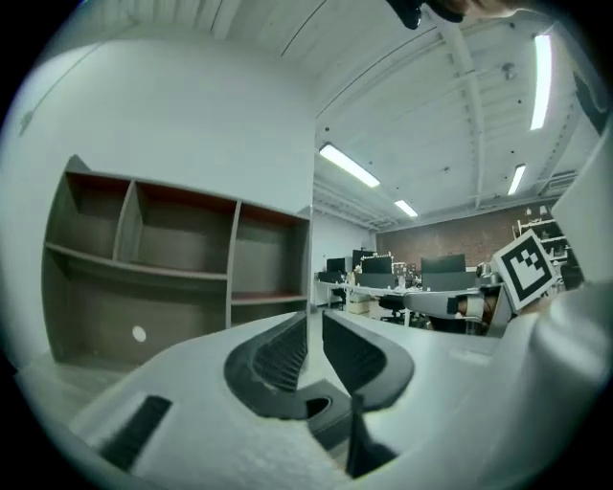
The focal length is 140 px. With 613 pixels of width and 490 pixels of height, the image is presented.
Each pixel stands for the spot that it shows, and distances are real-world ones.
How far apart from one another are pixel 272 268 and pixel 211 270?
0.221 m

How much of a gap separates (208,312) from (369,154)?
267.0cm

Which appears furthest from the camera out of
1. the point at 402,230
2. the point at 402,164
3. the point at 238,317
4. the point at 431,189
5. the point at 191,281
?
the point at 402,230

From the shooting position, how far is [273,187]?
0.590m

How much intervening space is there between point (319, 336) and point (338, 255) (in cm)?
246.5

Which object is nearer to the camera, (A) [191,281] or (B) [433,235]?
(A) [191,281]

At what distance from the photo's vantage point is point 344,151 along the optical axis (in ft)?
6.635

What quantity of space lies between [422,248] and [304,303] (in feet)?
16.262

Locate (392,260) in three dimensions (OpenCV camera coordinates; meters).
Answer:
(1.345, 0.281, 2.157)

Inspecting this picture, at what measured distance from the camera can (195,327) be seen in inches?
13.99

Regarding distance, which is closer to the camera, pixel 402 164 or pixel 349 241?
pixel 402 164

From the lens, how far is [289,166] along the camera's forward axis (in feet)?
2.139

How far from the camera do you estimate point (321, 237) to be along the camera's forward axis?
3.945 meters

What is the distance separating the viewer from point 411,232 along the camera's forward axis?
4251 mm

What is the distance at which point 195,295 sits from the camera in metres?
0.373

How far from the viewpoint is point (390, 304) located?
2.237 metres

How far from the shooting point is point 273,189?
0.589 metres

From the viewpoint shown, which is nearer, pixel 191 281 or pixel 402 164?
pixel 191 281

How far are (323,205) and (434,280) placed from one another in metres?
3.038

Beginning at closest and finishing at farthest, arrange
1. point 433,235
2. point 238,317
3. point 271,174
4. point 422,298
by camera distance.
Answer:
point 422,298 < point 238,317 < point 271,174 < point 433,235

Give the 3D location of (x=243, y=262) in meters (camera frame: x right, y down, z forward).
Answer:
(-0.232, 0.068, 0.484)

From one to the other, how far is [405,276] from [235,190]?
97.96 inches

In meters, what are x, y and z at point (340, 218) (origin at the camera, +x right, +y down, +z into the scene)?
(0.979, -0.786, 4.458)
